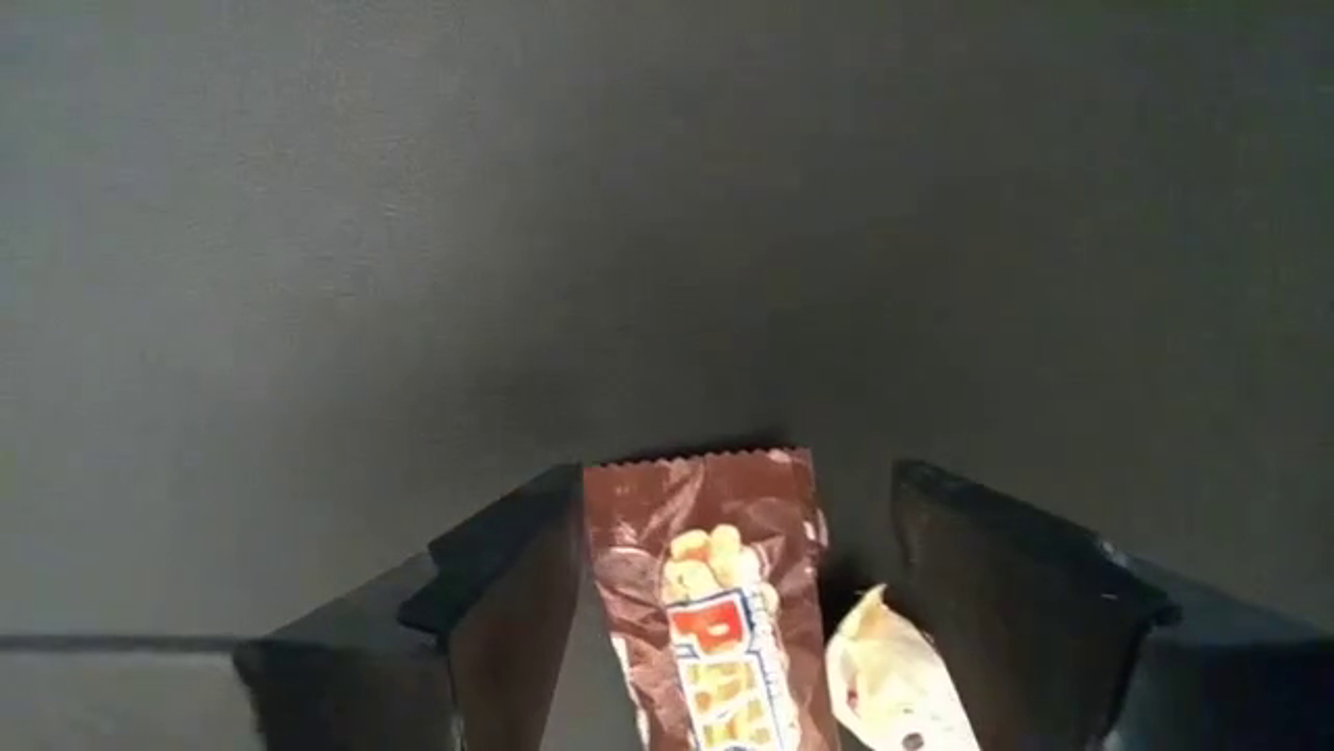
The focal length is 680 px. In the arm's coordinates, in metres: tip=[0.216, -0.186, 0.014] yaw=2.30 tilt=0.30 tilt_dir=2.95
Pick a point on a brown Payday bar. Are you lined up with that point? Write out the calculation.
Brown Payday bar: pixel (705, 595)
Going straight down, the gripper lands at: (717, 480)
Gap right in the picture ≈ -0.003 m
Gap up in the picture ≈ -0.019 m
Picture right, in the arm's axes = (cos(yaw), sin(yaw)) = (cos(2.30), sin(2.30)) = (-0.666, 0.746)
Picture up, in the arm's axes = (-sin(yaw), cos(yaw)) = (-0.746, -0.666)
Move = gap right × picture right + gap up × picture up = -0.003 × (-0.666, 0.746) + (-0.019) × (-0.746, -0.666) = (0.016, 0.010) m
Goal = tip + move = (0.216, -0.186) + (0.016, 0.010) = (0.232, -0.176) m
Length of the move = √(0.016² + 0.010²) = 0.019 m
Lined up (within 0.02 m)? 0.019 < 0.02, so yes
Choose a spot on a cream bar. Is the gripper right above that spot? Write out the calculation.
Cream bar: pixel (893, 679)
Going straight down, the gripper lands at: (717, 480)
Gap right in the picture ≈ 0.032 m
Gap up in the picture ≈ -0.039 m
Picture right, in the arm's axes = (cos(yaw), sin(yaw)) = (cos(2.30), sin(2.30)) = (-0.666, 0.746)
Picture up, in the arm's axes = (-sin(yaw), cos(yaw)) = (-0.746, -0.666)
Move = gap right × picture right + gap up × picture up = 0.032 × (-0.666, 0.746) + (-0.039) × (-0.746, -0.666) = (0.008, 0.050) m
Goal = tip + move = (0.216, -0.186) + (0.008, 0.050) = (0.224, -0.136) m
Length of the move = √(0.008² + 0.050²) = 0.051 m
Lined up (within 0.02 m)? 0.051 ≥ 0.02, so no
